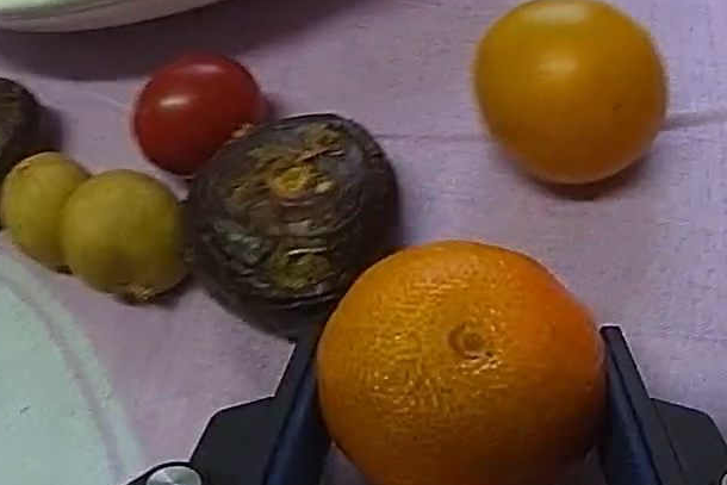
Cropping slivers off the image's upper edge, which object is lost sooner, the dark brown fruit at (297, 201) or the red tomato at (198, 99)?

The red tomato

If I crop a thin strip at a time from the right side, which of the orange at (457, 362) or the red tomato at (198, 99) stays in the picture longer?

The red tomato

If the photo were cut along a vertical line running between the orange at (457, 362) and the dark brown fruit at (297, 201), which piece would hold the orange at (457, 362), the right or left one?

Right

Suppose you tipped the photo onto its side so its top edge faced right. Which of the red tomato at (198, 99) or the orange at (457, 362) would sit nearer the right edge?

The red tomato

